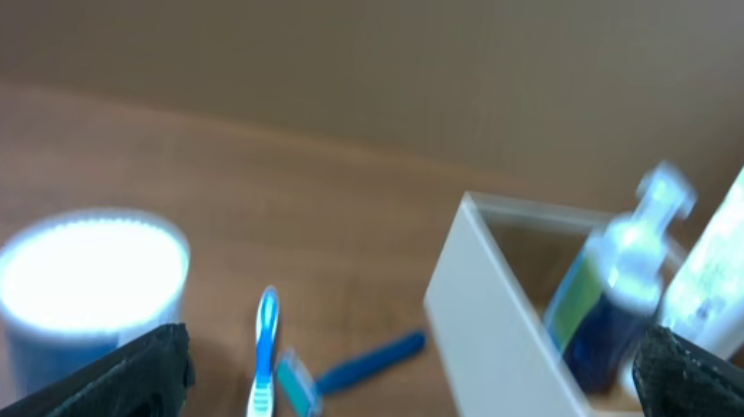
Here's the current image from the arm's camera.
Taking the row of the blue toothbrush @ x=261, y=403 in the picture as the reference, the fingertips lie above it.
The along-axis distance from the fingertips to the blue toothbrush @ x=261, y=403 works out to 11cm.
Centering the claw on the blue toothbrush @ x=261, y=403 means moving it 9cm left and 15cm down.
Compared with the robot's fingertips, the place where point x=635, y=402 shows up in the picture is lower.
